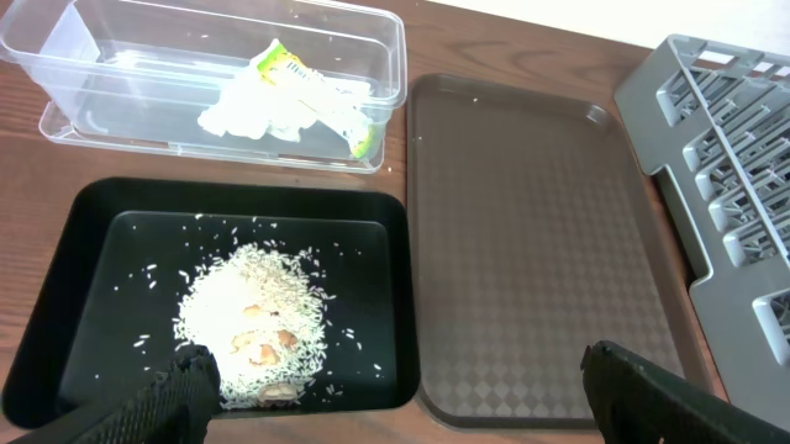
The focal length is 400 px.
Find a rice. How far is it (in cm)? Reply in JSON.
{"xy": [262, 279], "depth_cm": 34.6}
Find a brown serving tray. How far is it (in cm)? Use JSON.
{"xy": [544, 279], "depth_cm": 41.3}
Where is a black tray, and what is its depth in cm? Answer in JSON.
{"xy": [132, 226], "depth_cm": 35.0}
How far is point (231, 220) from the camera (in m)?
0.37
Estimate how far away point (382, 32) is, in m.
0.41
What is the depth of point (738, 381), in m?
0.39
